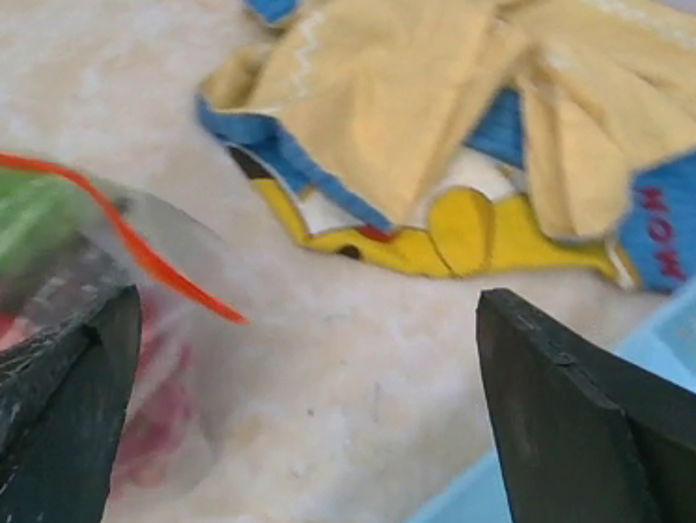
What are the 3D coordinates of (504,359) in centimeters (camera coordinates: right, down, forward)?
(2.7, 1.7, 13.1)

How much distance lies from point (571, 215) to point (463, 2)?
0.158 metres

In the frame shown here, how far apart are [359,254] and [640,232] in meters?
0.195

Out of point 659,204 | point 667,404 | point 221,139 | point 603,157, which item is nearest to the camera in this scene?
point 667,404

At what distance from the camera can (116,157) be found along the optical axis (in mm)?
468

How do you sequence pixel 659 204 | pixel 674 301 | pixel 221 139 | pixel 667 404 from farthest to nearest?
pixel 659 204
pixel 221 139
pixel 674 301
pixel 667 404

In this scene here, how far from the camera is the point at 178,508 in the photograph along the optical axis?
0.396 meters

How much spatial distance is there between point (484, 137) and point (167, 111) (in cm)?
21.5

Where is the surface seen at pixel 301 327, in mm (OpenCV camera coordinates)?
(-28, 39, 445)

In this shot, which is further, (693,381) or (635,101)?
(635,101)

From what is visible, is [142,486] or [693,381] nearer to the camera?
[142,486]

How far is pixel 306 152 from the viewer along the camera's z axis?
43.7cm

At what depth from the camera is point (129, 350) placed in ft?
0.467

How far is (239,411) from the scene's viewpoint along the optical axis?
42.0 centimetres

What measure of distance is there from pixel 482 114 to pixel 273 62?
0.471 ft

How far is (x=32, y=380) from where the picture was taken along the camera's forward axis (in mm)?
96

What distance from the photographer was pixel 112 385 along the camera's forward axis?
0.130m

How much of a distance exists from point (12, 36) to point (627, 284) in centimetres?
44.8

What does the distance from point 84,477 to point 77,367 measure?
0.018 m

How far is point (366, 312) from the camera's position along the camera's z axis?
0.455m

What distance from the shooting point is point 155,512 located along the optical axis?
15.49 inches

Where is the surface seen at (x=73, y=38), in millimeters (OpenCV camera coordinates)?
(-194, -157, 499)

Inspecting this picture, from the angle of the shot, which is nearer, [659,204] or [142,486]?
[142,486]
